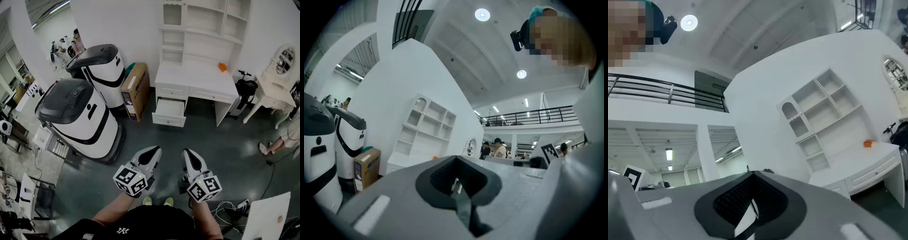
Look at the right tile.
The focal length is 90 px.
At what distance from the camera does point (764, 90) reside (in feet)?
6.052

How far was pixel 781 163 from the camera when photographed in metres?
1.458

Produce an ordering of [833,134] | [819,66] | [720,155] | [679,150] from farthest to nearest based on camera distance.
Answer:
[720,155] > [679,150] > [819,66] > [833,134]

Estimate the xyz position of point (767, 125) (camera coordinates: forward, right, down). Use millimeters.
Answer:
(1724, 172, 102)

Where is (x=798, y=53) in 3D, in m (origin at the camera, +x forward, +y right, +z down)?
(1.448, 0.735, -1.221)

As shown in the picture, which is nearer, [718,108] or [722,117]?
[722,117]

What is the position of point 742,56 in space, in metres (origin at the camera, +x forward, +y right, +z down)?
(3.903, -0.725, -2.968)

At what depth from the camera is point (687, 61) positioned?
268.6 cm

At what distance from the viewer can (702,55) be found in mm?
3163

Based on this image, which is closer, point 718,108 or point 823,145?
point 823,145

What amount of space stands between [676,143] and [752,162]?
2387mm

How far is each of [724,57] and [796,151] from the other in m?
4.577

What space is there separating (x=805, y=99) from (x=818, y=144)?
2.322 feet

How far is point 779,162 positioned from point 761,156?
15.73 inches

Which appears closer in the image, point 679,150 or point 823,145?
point 823,145

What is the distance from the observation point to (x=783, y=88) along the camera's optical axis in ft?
5.200

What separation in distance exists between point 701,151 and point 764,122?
1.304 meters

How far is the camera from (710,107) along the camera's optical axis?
2423 millimetres

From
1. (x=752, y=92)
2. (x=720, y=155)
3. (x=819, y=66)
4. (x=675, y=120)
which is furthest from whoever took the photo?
(x=720, y=155)

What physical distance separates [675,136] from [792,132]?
2774 mm

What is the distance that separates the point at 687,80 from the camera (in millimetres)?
2563

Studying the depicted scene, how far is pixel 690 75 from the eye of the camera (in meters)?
2.761

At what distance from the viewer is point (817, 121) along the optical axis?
48.03 inches
